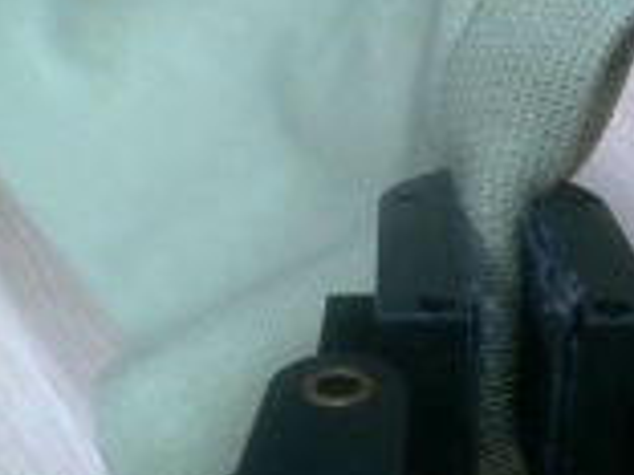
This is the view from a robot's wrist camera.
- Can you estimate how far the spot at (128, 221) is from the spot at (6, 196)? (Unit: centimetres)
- around 4.9 centimetres
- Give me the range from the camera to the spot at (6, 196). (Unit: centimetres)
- around 20.4 centimetres
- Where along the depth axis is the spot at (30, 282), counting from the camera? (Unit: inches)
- around 7.6 inches
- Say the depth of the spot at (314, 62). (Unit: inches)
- around 6.4 inches
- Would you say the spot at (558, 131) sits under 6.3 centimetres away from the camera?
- no
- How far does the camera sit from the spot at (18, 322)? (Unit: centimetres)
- around 19.2 centimetres
